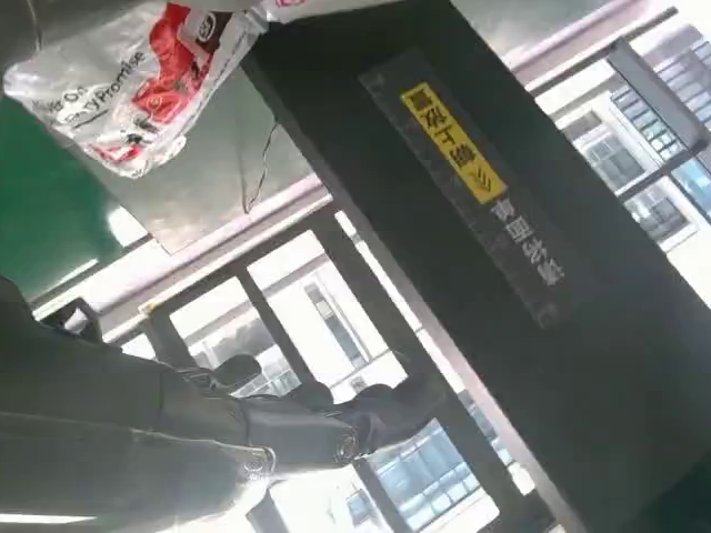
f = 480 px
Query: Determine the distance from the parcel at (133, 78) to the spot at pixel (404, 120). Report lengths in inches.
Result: About 6.8 in.
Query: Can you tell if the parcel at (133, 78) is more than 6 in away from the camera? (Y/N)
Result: Y.
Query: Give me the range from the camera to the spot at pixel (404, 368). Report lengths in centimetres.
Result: About 310.2 cm.
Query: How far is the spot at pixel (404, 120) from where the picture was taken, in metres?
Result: About 0.328 m.
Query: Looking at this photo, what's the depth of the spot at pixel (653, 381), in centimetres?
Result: About 29.0 cm.
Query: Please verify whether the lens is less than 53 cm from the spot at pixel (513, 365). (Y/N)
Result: Y.
